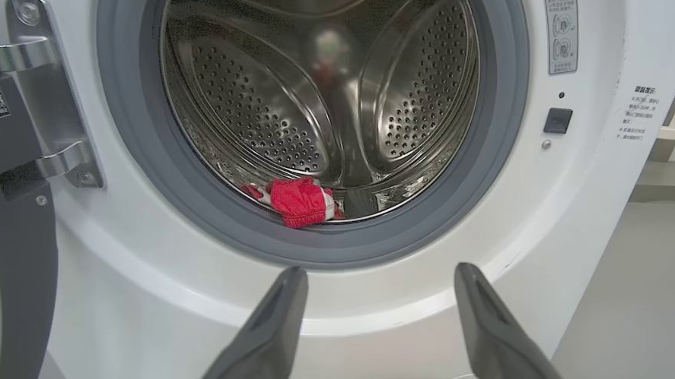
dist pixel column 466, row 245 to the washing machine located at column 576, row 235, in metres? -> Approximately 0.115 metres.
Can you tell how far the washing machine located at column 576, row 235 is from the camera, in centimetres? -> That's 35.8 centimetres.
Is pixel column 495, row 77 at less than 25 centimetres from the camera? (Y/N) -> N
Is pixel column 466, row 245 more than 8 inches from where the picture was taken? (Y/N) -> Y
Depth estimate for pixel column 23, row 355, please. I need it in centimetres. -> Approximately 25.8 centimetres.
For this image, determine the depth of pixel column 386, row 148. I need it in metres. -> About 0.457 metres from the camera.
